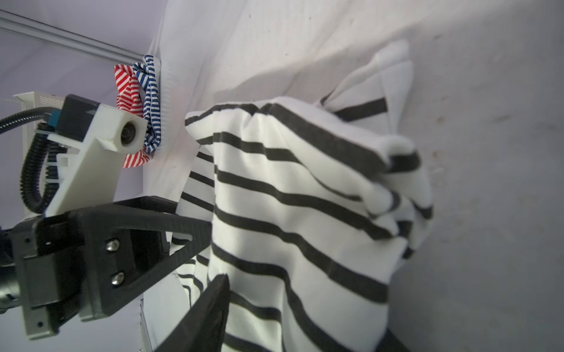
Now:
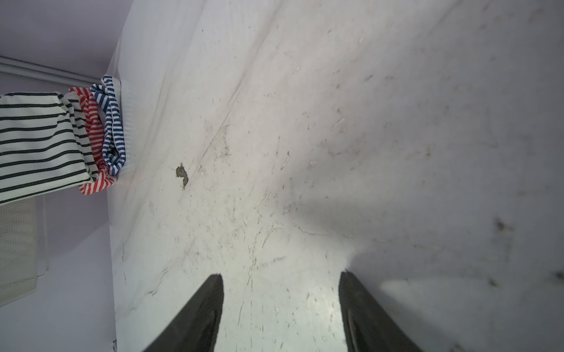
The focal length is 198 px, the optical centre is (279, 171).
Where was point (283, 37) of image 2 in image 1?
[358, 37]
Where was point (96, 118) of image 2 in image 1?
[137, 97]
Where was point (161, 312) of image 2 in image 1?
[183, 296]
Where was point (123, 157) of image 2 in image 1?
[159, 138]
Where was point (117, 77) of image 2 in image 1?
[158, 56]
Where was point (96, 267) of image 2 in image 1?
hidden
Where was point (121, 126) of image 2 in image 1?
[158, 107]
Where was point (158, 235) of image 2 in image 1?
hidden
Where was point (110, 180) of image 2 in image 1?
[146, 158]
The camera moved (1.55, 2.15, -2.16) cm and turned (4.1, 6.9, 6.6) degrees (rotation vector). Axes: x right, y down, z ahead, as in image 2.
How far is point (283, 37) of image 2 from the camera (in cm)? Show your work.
In image 1: (358, 37)
Lens distortion: small, but non-square pixels can throw off triangulation
Depth by eye ≈ 11.8 cm
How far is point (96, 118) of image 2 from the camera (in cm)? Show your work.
In image 1: (137, 97)
Lens distortion: small
With the camera's turn undone = (137, 97) rotated by (-4.1, -6.9, -6.6) degrees = (93, 125)
Disparity in y = 125 - 118 = 7 px, too small to triangulate
Depth by eye ≈ 39.7 cm
